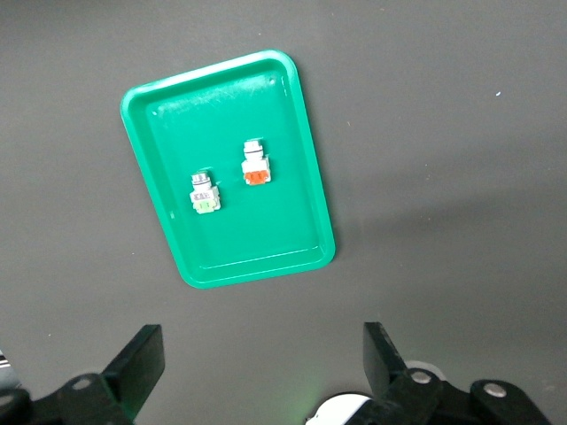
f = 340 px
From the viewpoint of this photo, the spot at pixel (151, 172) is 52.6 cm away.
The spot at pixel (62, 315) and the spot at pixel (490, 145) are 80.9 cm apart.
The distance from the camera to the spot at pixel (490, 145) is 49.5 cm.
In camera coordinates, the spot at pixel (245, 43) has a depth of 48.1 cm.
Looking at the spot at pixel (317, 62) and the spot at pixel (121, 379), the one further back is the spot at pixel (317, 62).
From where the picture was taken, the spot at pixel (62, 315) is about 66.4 cm away.
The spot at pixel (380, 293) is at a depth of 59.0 cm.
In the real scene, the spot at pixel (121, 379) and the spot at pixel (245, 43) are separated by 47.2 cm, point to point.
